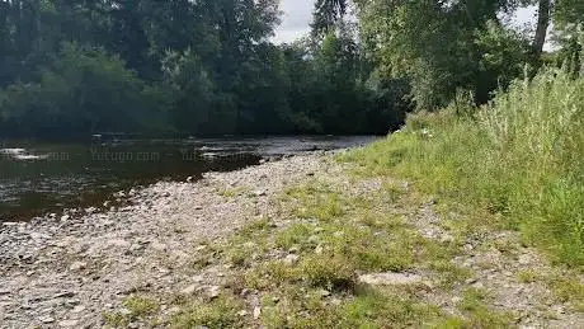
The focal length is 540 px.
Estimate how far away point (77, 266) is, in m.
7.879
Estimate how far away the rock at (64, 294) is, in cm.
658.0
